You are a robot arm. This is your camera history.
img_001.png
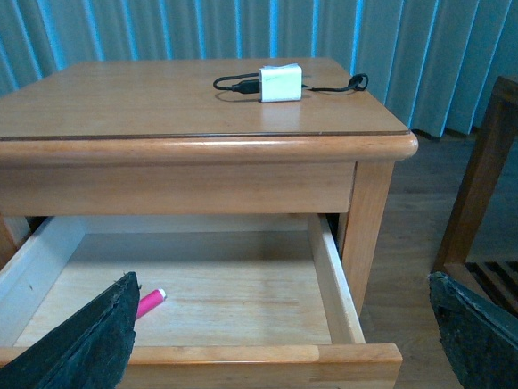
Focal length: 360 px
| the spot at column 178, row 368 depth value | 23.3 centimetres. |
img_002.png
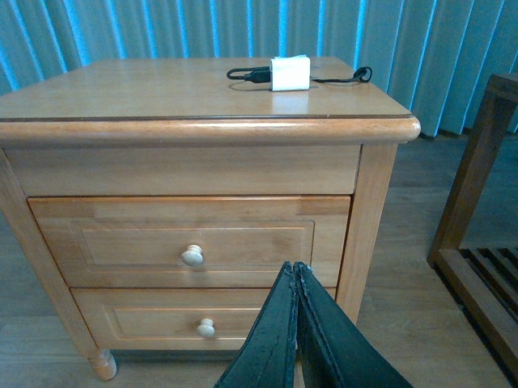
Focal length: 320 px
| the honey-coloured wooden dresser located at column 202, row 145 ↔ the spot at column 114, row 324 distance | 34.1 centimetres. |
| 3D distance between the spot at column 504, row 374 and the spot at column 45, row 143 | 81.6 centimetres. |
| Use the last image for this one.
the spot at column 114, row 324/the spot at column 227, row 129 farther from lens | The spot at column 114, row 324. |
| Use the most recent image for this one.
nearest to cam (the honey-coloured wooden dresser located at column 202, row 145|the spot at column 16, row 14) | The honey-coloured wooden dresser located at column 202, row 145. |
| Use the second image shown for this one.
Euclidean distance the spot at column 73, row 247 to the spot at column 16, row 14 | 121.2 centimetres. |
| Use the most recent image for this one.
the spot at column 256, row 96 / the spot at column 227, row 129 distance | 9.7 centimetres. |
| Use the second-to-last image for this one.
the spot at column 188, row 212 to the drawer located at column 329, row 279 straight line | 16.3 centimetres. |
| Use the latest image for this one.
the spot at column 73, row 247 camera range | 40.2 centimetres. |
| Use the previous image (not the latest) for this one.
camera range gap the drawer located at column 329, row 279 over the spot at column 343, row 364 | 13.8 centimetres. |
